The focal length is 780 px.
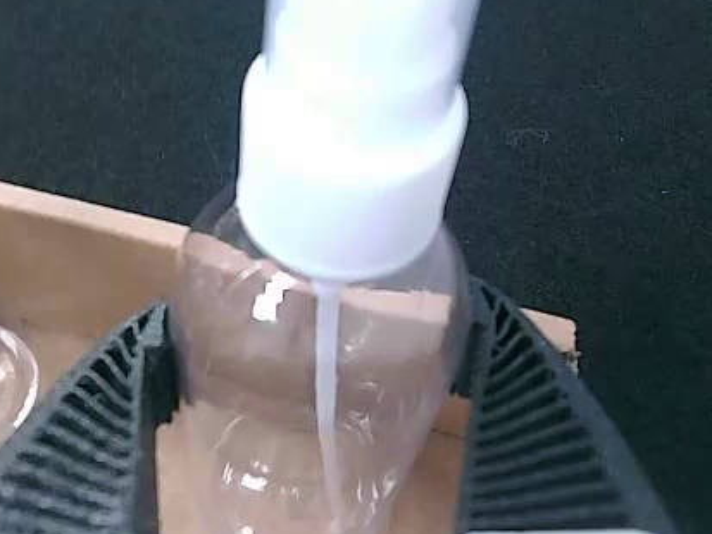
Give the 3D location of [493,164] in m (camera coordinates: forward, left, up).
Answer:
(0.256, -0.046, 0.034)

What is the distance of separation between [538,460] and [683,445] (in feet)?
0.41

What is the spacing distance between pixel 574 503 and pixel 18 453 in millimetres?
67

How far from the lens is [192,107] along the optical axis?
0.907ft

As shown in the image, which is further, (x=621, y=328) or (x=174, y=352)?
(x=621, y=328)

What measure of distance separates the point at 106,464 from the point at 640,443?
149mm

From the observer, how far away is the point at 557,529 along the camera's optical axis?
0.09m

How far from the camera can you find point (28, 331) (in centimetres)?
20.7

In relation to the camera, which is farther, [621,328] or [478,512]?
[621,328]

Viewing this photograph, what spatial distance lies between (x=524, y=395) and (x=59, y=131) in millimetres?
214

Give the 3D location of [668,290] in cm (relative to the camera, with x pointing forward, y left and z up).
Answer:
(22.9, -9.1, -0.7)

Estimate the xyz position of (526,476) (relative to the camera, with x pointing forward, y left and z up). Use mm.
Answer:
(96, -21, -25)

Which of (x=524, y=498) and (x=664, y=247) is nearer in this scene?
(x=524, y=498)

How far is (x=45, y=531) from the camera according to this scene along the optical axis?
87mm

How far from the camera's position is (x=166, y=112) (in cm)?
27.5

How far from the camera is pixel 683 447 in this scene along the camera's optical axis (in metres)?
0.20

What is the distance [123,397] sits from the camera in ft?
0.36

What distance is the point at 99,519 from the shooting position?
90 millimetres

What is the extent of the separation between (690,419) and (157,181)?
17.4 cm

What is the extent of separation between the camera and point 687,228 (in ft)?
0.79

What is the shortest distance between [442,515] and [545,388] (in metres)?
0.09
